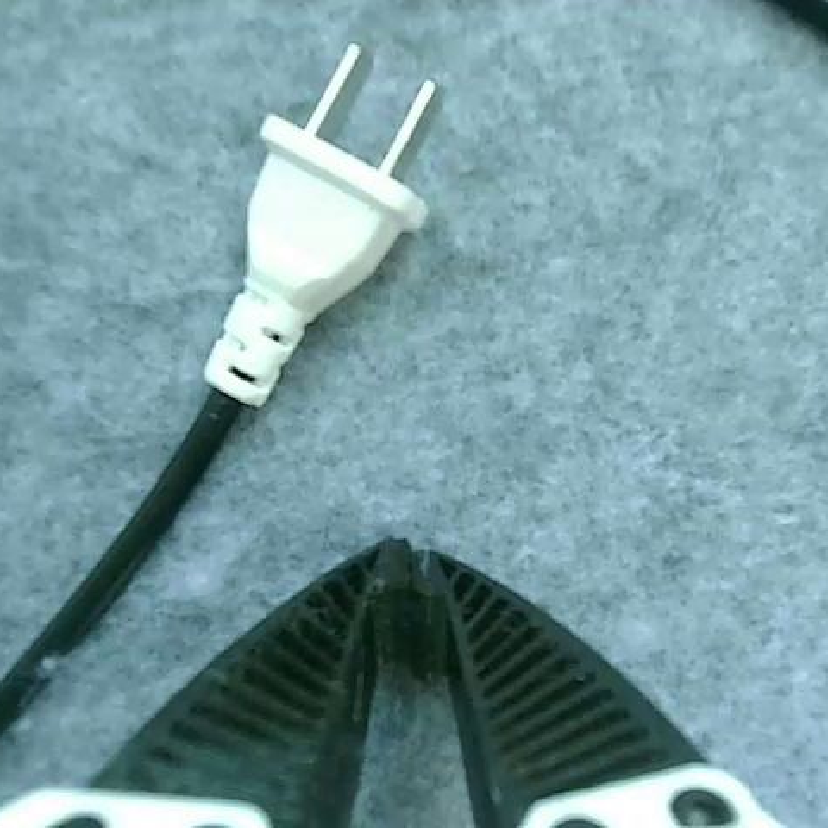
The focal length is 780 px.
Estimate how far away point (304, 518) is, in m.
0.119
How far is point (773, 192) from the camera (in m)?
0.124
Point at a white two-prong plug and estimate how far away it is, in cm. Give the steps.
Position in the image: (326, 211)
Opposite edges: (249, 212), (390, 246)
Apparent size = √((390 - 249)² + (246 - 212)²) = 145 px
Physical size ≈ 2.0 cm
Depth = focal length × physical size / apparent size = 780 × 2.0 / 145 = 10.8 cm
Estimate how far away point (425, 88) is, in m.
0.118
